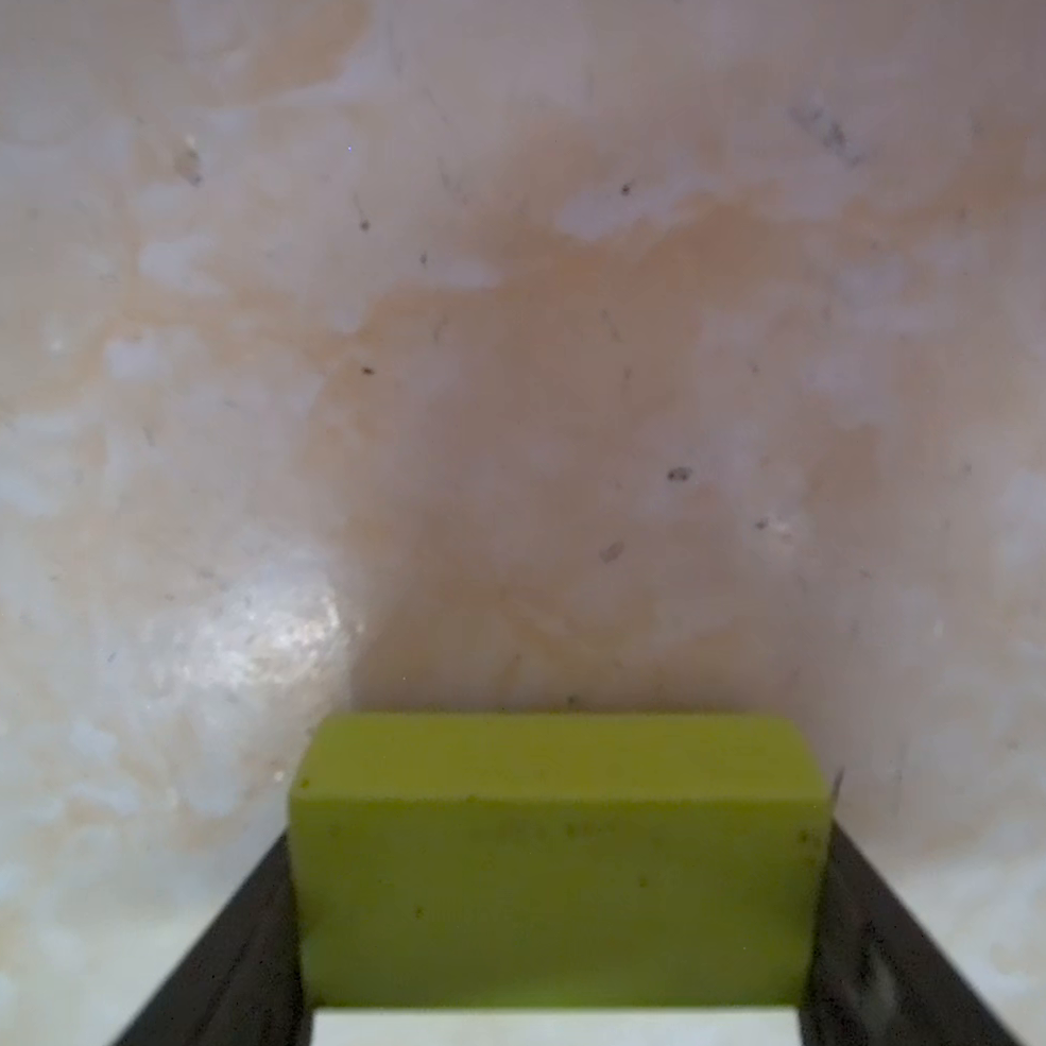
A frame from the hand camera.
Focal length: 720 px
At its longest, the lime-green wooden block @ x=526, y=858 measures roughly 2.4 inches.
